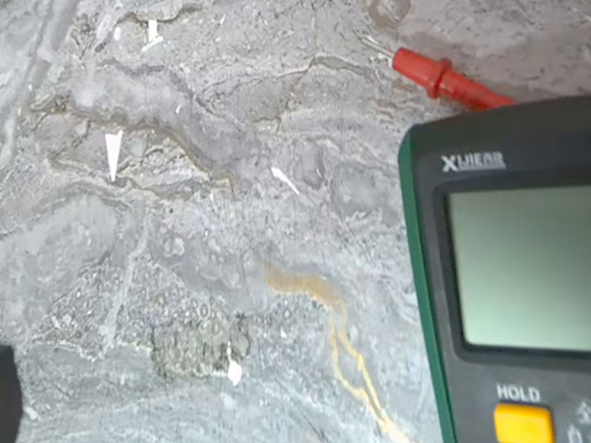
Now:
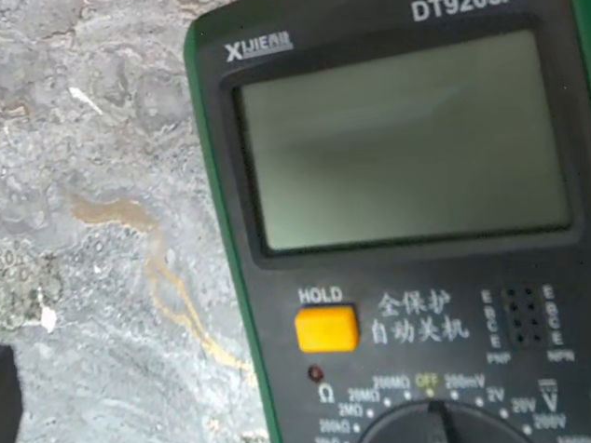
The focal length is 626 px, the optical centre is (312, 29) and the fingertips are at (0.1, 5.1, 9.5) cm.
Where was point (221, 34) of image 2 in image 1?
[438, 147]
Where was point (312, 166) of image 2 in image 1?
[516, 272]
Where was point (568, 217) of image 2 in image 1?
out of view
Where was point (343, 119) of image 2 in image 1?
[548, 235]
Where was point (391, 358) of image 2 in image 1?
out of view
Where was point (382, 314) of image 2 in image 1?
[579, 420]
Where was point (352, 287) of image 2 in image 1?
[550, 390]
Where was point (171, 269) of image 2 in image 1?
[352, 345]
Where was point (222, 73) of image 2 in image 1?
[436, 180]
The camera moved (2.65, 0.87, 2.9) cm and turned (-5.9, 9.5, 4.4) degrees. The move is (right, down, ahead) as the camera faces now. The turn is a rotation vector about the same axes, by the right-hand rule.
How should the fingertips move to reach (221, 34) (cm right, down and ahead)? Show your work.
Same point in image 1: (438, 147)
Lens distortion: small
Without the rotation = (438, 147) rotated by (5.9, -9.5, -4.4) degrees = (338, 74)
Parallax in x = 338 − 221 = 117 px
Pixels from centre = 338 − 312 = 26 px
Depth = (focal length × move right − pixels from centre × move ahead) ÷ parallax = (626 × 2.65 − 26 × 2.9) ÷ 117 = (1658.9 − 75.4) ÷ 117 = 1583.5 ÷ 117 = 13.5 cm
Right of the camera = (x − centre x) × depth ÷ focal length = (221 − 312) × 13.5 ÷ 626 = -2.0 cm
Down from the camera = (y − centre y) × depth ÷ focal length = (34 − 29) × 13.5 ÷ 626 = 0.1 cm
From the fingertips = (right, down, depth) − fingertips = (-2.0, 0.1, 13.5) − (0.1, 5.1, 9.5) = (-2.1, -5.0, 4.0) cm
Is that point where the fingertips would close? no
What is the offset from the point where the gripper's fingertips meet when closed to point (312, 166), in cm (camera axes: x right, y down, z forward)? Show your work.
Same point in image 1: (516, 272)
Lens distortion: small
Without the rotation = (516, 272) rotated by (5.9, -9.5, -4.4) degrees = (416, 181)
Parallax in x = 416 − 312 = 104 px
Pixels from centre = 416 − 312 = 104 px
Depth = (focal length × move right − pixels from centre × move ahead) ÷ parallax = (626 × 2.65 − 104 × 2.9) ÷ 104 = (1658.9 − 301.6) ÷ 104 = 1357.3 ÷ 104 = 13.1 cm
Right of the camera ≈ 0.0 cm
Down from the camera ≈ 2.7 cm
From the fingertips = (right, down, depth) − fingertips = (0.0, 2.7, 13.1) − (0.1, 5.1, 9.5) = (-0.1, -2.4, 3.6) cm
Is that point where the fingertips would close? no
